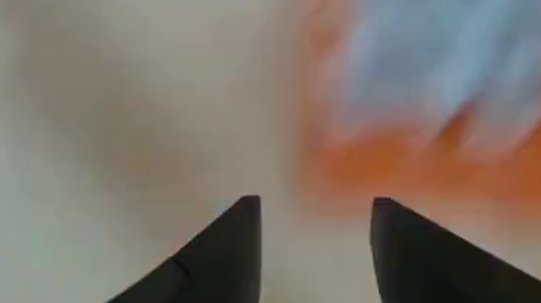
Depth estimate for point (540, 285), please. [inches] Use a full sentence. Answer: The distance between the lens and point (540, 285) is 3 inches.
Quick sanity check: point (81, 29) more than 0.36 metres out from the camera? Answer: no
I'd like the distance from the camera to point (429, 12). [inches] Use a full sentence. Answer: From the lens, point (429, 12) is about 6 inches away.
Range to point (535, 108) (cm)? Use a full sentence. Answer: Point (535, 108) sits 16 centimetres from the camera.
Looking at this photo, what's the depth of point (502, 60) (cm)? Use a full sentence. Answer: Point (502, 60) sits 15 centimetres from the camera.
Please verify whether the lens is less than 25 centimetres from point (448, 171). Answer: yes
